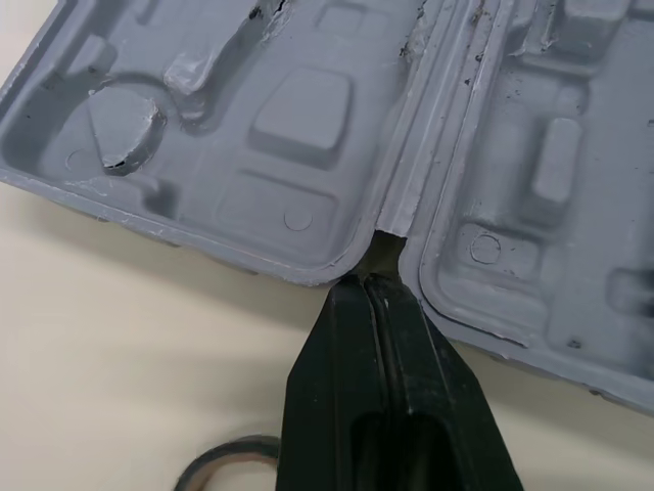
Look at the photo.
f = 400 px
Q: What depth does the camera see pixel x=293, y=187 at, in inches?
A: 4.6 in.
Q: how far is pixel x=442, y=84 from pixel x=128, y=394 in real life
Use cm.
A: 12.6 cm.
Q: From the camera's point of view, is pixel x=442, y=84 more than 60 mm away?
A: Yes.
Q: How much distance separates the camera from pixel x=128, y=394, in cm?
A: 11.8 cm.
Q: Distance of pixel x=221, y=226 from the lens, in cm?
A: 11.6 cm.
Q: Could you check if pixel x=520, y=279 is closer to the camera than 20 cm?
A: Yes.
